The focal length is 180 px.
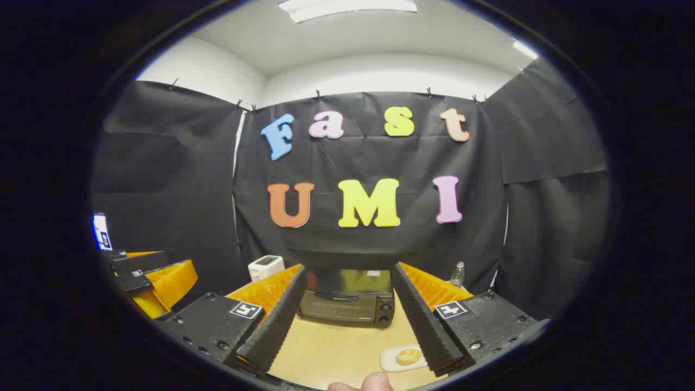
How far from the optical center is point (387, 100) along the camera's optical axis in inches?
41.32

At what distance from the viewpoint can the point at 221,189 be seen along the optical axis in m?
0.896

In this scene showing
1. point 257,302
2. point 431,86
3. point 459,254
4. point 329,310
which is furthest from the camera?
point 431,86

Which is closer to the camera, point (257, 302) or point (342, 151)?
point (257, 302)

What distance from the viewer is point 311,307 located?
493 mm

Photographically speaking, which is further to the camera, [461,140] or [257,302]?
[461,140]

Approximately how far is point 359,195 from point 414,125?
653 mm

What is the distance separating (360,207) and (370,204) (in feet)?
0.198

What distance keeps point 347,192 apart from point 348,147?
1.049 feet

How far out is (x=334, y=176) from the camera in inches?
40.94

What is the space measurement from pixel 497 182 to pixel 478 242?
454mm

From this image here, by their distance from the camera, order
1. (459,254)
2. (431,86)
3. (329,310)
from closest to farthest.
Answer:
(329,310)
(459,254)
(431,86)

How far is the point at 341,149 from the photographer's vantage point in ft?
3.438

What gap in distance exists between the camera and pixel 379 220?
0.973 metres

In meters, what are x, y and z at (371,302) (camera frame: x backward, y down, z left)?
(-0.455, 0.367, -0.072)

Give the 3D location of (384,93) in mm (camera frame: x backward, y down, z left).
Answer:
(-1053, -898, -267)

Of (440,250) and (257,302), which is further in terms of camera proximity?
(440,250)

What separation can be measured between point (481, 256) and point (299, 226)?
3.837 feet

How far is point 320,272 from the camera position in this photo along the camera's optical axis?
0.645 metres

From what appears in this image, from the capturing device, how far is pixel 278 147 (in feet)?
3.446

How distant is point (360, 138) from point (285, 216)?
0.728 meters

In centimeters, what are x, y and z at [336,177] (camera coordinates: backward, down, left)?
(-103.8, -15.4, 6.9)

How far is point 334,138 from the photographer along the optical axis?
1055 mm
